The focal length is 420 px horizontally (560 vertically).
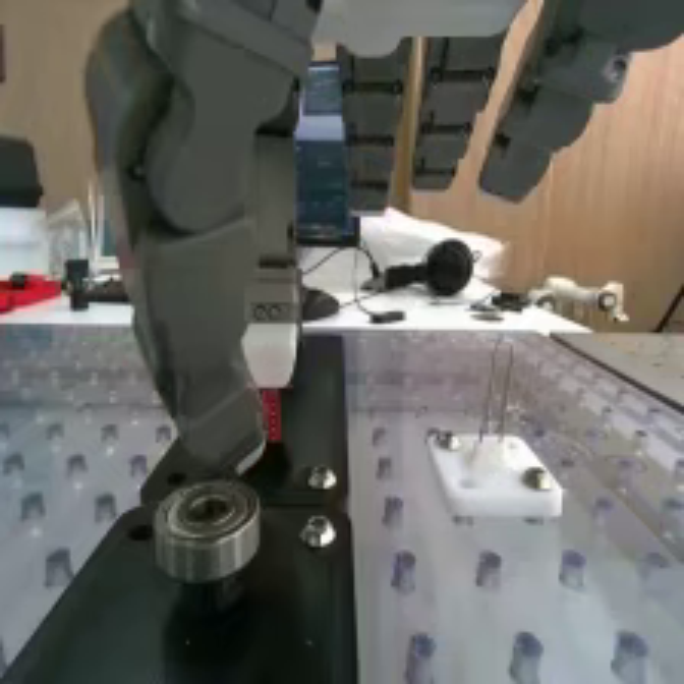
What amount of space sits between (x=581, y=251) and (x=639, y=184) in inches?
19.24

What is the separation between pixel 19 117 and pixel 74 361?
3130mm

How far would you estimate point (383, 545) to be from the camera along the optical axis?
0.421ft

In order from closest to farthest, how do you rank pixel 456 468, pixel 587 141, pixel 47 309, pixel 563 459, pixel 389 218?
pixel 456 468 → pixel 563 459 → pixel 47 309 → pixel 389 218 → pixel 587 141

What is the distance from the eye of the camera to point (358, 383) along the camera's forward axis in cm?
25.2

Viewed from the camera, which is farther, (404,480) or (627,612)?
(404,480)

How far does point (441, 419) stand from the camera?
0.208 m

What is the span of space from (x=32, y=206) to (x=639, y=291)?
3267mm

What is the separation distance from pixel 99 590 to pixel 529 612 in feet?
0.348

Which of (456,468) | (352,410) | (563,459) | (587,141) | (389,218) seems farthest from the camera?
(587,141)

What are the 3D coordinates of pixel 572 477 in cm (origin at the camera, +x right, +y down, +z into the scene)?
(8.9, 4.1, 16.4)

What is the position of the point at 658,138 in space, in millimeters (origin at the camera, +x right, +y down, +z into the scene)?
(1963, -958, 2614)

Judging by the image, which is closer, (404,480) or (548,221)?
(404,480)

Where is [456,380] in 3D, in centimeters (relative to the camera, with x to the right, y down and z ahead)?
(6.8, 1.9, 26.0)

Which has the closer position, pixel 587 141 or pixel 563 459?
pixel 563 459

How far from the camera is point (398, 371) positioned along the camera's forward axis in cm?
27.3

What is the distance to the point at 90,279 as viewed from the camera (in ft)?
3.243

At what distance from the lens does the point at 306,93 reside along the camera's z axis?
0.969 m

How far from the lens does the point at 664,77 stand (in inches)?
100.20

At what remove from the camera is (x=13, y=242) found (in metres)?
1.123

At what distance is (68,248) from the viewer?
1065mm

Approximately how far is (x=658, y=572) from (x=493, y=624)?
2.22 inches

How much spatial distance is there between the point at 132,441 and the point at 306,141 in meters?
0.880
